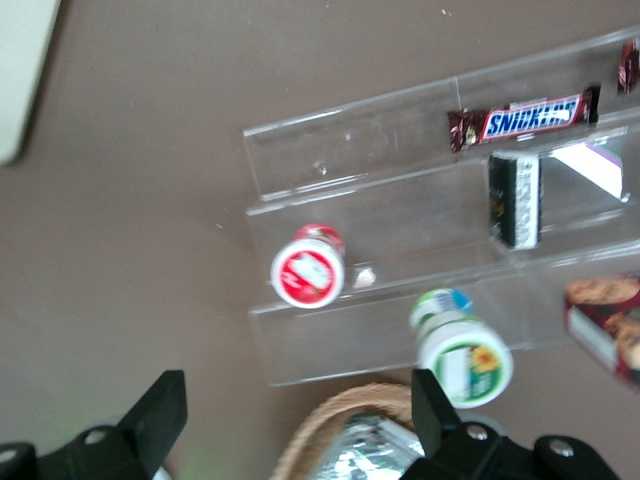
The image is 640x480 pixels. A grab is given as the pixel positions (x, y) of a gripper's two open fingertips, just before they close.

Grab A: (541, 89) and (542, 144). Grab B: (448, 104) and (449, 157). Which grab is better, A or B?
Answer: A

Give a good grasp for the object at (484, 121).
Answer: [[513, 94], [517, 145]]

